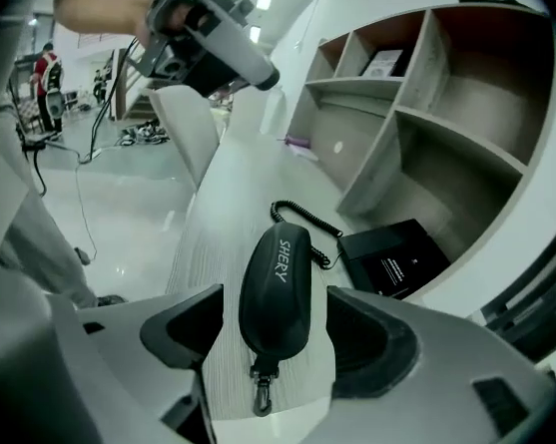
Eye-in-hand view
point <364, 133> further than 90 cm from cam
No
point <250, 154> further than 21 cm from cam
Yes
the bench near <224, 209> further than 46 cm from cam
No
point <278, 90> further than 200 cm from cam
No
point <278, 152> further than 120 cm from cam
No
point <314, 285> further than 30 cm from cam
No
